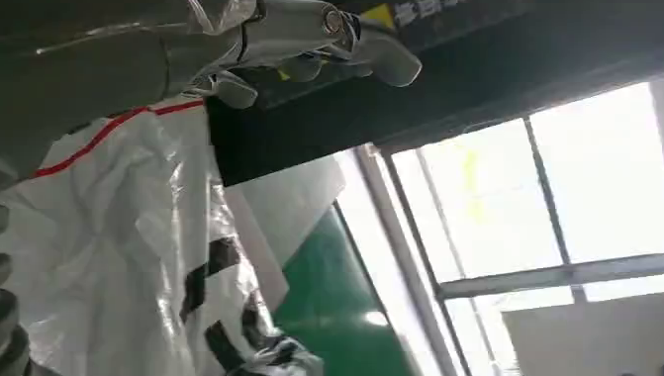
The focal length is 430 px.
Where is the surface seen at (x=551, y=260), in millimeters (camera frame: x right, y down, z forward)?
(912, 303, 1805)

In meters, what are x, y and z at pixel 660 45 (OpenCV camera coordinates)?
(0.174, -0.076, 0.229)

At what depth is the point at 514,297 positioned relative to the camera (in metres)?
1.900

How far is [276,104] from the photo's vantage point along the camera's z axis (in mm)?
316

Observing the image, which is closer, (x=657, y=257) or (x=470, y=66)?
(x=470, y=66)

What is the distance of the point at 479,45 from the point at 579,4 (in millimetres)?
54

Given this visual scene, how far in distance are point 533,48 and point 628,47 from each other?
0.153 ft

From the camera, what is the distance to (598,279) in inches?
69.33

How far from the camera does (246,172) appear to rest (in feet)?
1.141

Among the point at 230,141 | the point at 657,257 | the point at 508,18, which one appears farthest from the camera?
the point at 657,257

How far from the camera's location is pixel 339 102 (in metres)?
0.299

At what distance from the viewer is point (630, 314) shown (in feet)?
5.170

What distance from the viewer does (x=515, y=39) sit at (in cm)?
24.9

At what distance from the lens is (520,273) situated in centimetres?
186.7

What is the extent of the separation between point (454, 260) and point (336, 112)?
1.780 metres

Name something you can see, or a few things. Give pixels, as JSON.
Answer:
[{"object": "parcel", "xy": [125, 266]}]

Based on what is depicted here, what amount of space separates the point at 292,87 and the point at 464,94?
0.392 ft
